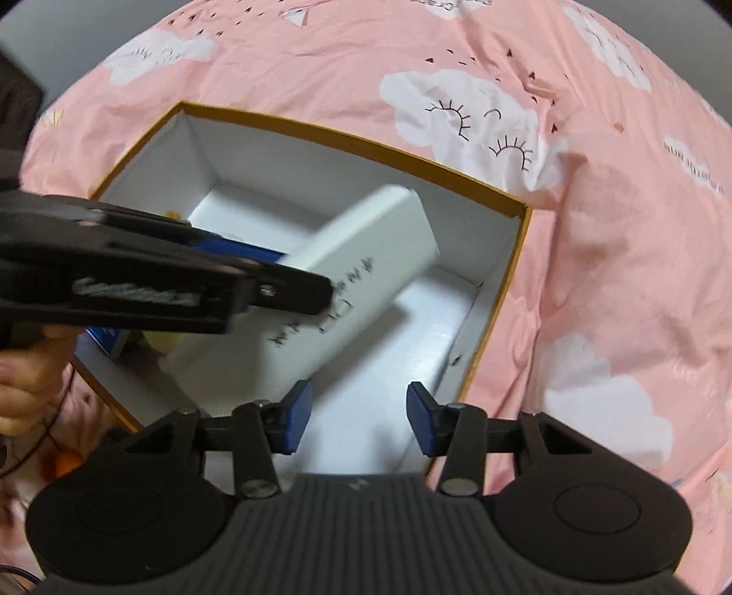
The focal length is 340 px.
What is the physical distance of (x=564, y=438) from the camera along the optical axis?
0.070 m

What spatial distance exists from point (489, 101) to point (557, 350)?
0.299 metres

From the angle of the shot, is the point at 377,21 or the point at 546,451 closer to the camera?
the point at 546,451

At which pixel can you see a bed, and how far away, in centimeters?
(618, 275), 21.5 centimeters

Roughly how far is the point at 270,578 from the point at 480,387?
273mm

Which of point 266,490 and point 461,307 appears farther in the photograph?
point 461,307

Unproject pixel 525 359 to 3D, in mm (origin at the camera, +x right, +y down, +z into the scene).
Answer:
(135, 43, 256)

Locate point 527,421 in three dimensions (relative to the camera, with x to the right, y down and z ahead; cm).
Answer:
(4.6, 3.1, 8.3)

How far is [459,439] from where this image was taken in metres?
0.078

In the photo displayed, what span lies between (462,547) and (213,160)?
0.359m

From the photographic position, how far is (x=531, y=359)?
0.250 meters

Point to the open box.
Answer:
(515, 256)

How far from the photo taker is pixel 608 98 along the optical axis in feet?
1.216

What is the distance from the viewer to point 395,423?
0.265 meters

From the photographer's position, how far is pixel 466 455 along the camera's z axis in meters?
0.069

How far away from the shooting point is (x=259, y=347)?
0.525ft

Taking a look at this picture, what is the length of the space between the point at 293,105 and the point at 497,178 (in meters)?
0.250

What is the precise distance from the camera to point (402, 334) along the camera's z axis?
287 mm

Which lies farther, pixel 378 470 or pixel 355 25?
pixel 355 25
